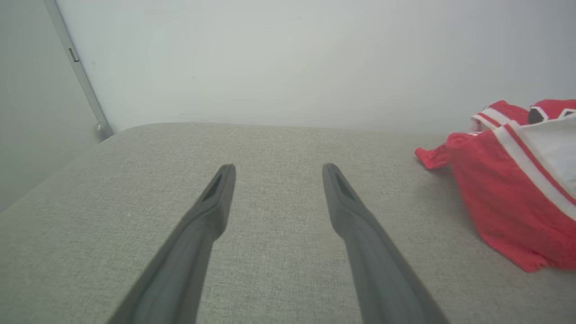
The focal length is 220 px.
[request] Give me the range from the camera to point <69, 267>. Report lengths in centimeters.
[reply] 18.8 cm
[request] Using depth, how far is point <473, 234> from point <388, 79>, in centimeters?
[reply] 44.4 cm
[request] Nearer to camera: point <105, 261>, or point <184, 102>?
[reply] point <105, 261>
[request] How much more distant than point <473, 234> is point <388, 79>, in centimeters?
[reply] 34.2 cm
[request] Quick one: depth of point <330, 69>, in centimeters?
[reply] 56.1 cm
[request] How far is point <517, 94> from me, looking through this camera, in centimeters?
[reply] 53.9 cm
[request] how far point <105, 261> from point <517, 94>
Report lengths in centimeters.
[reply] 87.4 cm
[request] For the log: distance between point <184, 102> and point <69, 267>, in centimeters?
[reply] 54.6 cm
